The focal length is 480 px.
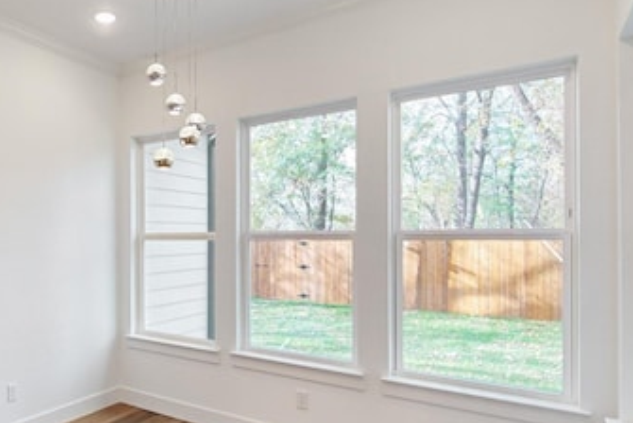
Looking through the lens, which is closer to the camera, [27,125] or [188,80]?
[27,125]

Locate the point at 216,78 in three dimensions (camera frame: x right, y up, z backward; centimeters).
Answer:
(-79, 100, -362)

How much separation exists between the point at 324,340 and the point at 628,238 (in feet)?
5.56

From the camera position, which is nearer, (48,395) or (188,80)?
(48,395)

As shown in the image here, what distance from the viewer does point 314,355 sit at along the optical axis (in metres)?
3.30

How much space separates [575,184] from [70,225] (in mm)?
3244

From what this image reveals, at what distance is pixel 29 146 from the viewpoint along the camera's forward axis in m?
3.13

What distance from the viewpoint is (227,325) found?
3482 mm

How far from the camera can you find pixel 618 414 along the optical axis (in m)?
2.54

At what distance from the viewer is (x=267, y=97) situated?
3.45m

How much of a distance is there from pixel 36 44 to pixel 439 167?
2.89 meters

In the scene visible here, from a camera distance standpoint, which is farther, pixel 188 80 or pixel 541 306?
pixel 188 80

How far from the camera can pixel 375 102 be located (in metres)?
3.14

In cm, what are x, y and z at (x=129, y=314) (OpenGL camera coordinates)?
(-163, -89, -387)

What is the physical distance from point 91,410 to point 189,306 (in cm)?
116

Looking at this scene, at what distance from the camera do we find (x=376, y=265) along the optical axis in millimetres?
3090

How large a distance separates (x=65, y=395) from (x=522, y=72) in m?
3.68

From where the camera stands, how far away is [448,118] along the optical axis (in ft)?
10.1

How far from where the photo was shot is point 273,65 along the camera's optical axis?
3.44 meters

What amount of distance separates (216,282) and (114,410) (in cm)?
142

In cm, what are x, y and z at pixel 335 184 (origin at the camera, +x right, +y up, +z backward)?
(8, 17, -335)
